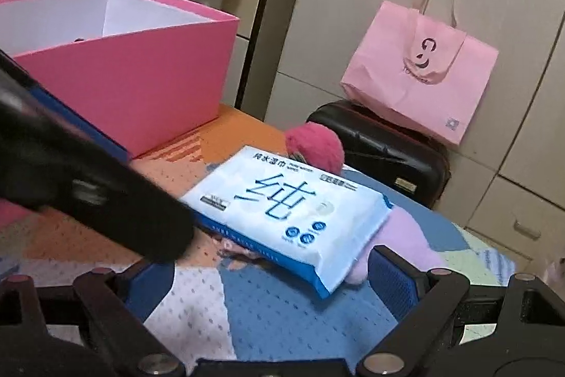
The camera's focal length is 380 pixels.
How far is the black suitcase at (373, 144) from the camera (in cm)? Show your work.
Actual size ≈ 35.5 cm
Edge pixels: (313, 112), (447, 183)
Apparent size = sqrt((447 - 313)^2 + (183 - 112)^2) = 152 px
Depth = focal length * actual size / apparent size = 380 * 35.5 / 152 = 88.8 cm
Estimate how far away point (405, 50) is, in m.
0.830
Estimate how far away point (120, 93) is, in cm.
25.4
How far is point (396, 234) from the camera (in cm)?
24.3
